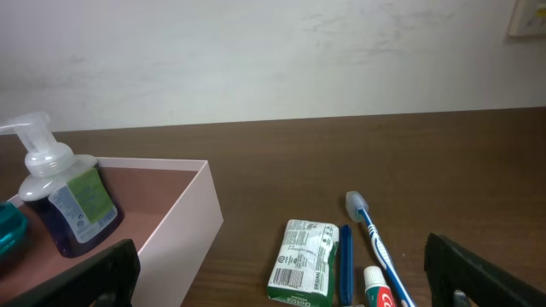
In the gripper's forward direction, the gap from the tips to the toothbrush located at (355,205) measures 0.201 m.
The gap from the gripper tips to the toothpaste tube located at (378,290) is around 0.180 m.
The lateral move that lines the hand up with the toothbrush located at (355,205) is 0.099 m to the right.
